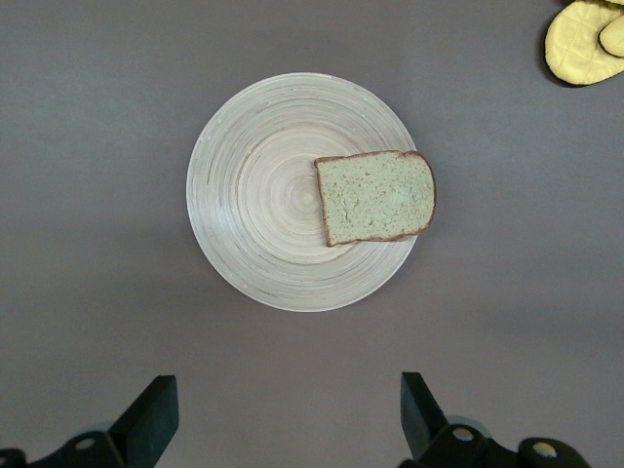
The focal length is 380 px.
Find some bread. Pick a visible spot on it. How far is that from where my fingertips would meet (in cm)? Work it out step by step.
Where the fingertips would meet: pixel (291, 381), depth: about 16.4 cm
Bread: pixel (377, 195), depth: about 47.2 cm
Forward = object depth - fingertip depth = 47.2 - 16.4 = 30.8 cm
Right of the fingertips: about 8.9 cm
Down from the fingertips: about -11.6 cm
Straight-line distance = sqrt(forward^2 + right^2 + down^2) = sqrt(30.8^2 + 8.9^2 + (-11.6)^2) = 34.1 cm
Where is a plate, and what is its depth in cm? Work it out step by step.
Pixel: (252, 190)
Edges: (300, 73), (300, 311)
Size in pixels = 311 - 73 = 238 px
Physical size: about 30.7 cm
Distance = focal length * physical size / size in pixels = 380 * 30.7 / 238 = 49.0 cm
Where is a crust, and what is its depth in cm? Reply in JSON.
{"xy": [410, 153], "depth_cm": 45.3}
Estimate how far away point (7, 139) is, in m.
0.517
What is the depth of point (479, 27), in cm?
47.5
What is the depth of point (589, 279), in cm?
52.1
